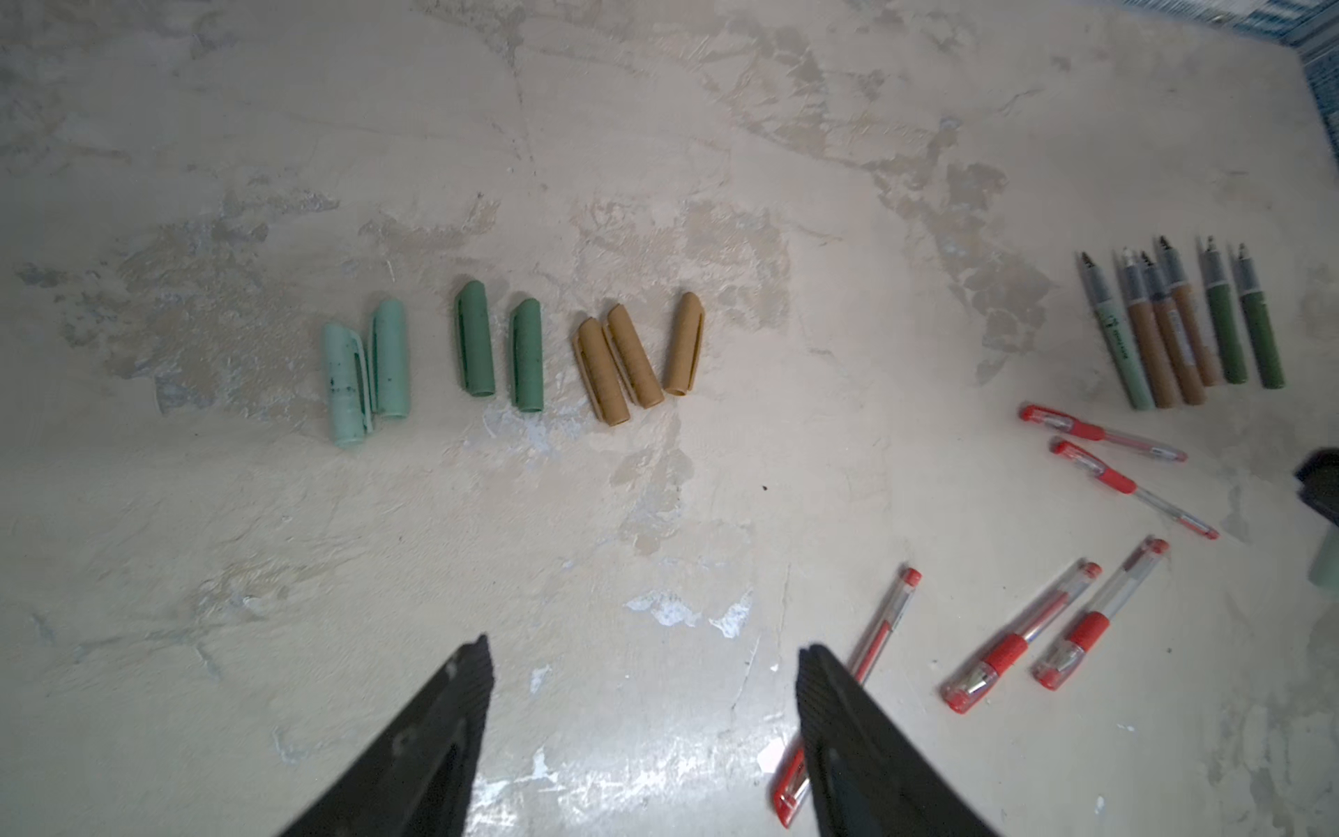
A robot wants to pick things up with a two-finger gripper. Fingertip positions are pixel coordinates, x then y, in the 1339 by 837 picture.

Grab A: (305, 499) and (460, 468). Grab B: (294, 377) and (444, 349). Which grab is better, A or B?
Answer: B

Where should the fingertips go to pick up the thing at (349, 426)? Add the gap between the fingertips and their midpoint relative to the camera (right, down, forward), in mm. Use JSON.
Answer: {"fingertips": [[306, 379], [432, 368]], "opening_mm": 58, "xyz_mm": [-138, -15, 239]}

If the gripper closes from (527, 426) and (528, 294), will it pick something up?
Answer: Yes

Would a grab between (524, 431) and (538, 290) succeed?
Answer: Yes

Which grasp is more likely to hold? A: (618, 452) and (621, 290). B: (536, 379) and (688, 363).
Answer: A

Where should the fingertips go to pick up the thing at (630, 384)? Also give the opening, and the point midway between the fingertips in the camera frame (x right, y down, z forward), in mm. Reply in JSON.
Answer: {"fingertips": [[587, 314], [652, 421]], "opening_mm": 69, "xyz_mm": [-14, -20, 270]}

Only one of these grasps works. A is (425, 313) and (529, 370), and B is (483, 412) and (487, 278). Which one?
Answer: B

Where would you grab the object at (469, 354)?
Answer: [[481, 265], [483, 425]]

